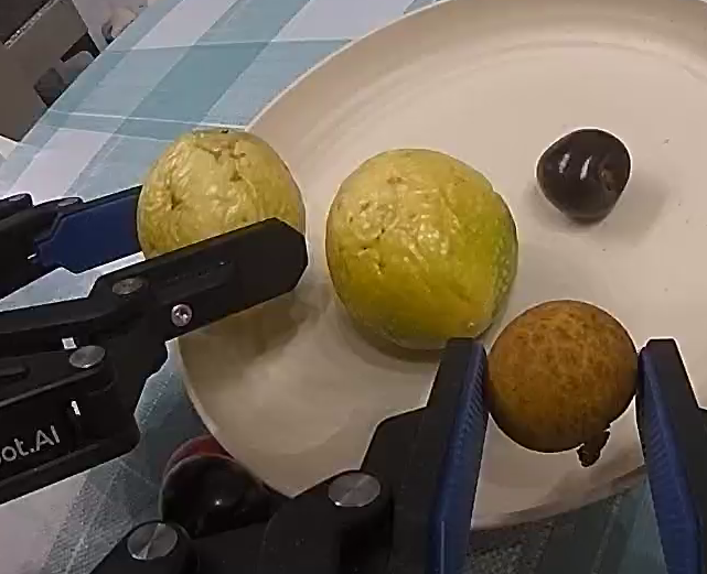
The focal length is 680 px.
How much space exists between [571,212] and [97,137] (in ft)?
1.027

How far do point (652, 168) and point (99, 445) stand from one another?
0.172 meters

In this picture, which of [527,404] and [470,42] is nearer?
[527,404]

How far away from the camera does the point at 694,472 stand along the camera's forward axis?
0.077 meters

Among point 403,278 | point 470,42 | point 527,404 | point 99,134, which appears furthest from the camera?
point 99,134

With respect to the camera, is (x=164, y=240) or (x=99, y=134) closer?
(x=164, y=240)

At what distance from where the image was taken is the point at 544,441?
115mm

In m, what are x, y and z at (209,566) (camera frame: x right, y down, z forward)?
(-0.020, 0.035, 0.080)

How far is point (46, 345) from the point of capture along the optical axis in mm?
140

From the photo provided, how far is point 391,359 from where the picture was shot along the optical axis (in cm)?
19.0

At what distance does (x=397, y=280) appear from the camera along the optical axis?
161 millimetres

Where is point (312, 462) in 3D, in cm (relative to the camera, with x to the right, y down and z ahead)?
(-1.2, 4.5, 17.0)

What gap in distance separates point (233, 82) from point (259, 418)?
0.225 metres

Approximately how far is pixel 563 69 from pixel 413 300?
12.4 cm

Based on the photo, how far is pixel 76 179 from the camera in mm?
373

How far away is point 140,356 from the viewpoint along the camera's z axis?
0.148m

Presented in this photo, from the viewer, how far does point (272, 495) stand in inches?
6.10

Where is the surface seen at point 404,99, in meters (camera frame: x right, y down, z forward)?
(0.019, -0.074, 0.260)

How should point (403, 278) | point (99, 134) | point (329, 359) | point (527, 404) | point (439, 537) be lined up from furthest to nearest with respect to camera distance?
point (99, 134)
point (329, 359)
point (403, 278)
point (527, 404)
point (439, 537)

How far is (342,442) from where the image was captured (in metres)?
0.175

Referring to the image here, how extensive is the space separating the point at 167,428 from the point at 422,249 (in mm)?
120

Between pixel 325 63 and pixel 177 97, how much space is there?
14.9cm

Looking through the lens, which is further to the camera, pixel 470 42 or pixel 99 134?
pixel 99 134
